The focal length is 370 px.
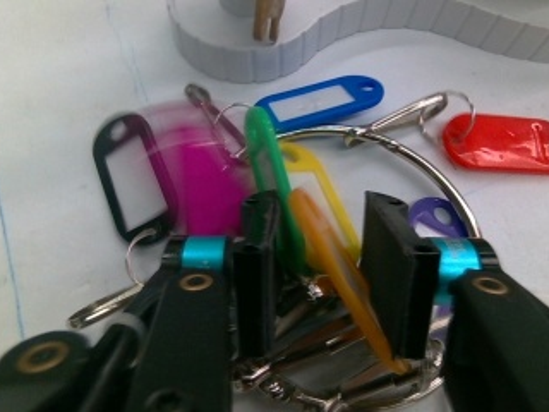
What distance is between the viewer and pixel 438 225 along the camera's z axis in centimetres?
11.8

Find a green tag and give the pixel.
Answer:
(270, 169)

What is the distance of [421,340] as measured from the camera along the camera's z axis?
71mm

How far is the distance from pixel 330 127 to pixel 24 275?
0.108 m

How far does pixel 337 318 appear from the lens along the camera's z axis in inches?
4.08

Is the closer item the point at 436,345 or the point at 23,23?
the point at 436,345

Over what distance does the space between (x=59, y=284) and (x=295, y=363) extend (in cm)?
7.4

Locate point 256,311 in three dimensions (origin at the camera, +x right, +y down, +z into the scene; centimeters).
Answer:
(-0.3, 2.0, 7.2)

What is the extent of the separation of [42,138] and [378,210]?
0.118 metres

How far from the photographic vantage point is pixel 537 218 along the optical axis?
122mm

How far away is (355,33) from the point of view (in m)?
0.150

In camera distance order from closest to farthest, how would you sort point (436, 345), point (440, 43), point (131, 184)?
point (436, 345)
point (131, 184)
point (440, 43)

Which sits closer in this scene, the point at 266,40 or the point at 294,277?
the point at 294,277

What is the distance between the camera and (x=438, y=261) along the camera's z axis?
0.219ft

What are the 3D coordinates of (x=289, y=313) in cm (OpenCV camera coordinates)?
(0.4, 2.8, 9.6)

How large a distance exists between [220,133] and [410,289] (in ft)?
0.270

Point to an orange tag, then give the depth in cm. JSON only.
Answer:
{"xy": [337, 265], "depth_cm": 8.8}

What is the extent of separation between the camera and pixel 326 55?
146 millimetres

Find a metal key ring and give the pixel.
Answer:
(412, 160)

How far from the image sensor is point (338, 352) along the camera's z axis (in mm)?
103
